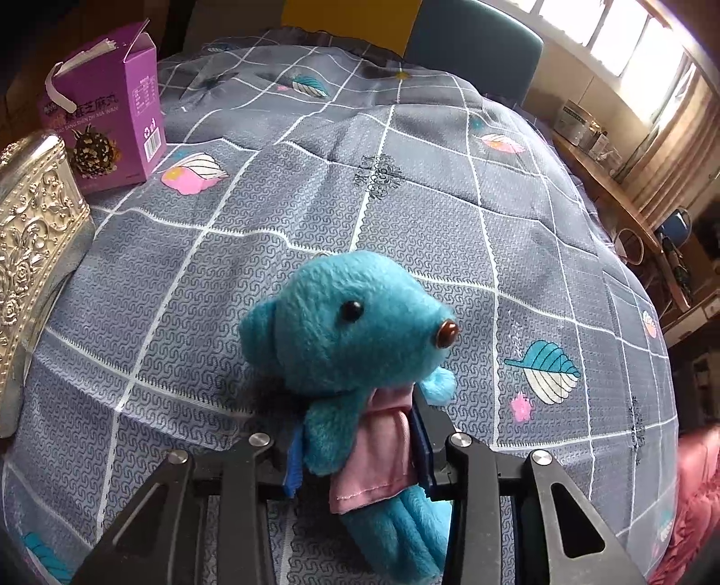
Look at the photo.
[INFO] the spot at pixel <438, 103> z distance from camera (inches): 12.5
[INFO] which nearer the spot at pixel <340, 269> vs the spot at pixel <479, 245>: spot at pixel <340, 269>
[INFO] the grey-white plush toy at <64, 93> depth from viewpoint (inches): can't see any grey-white plush toy
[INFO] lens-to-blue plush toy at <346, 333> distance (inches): 3.4
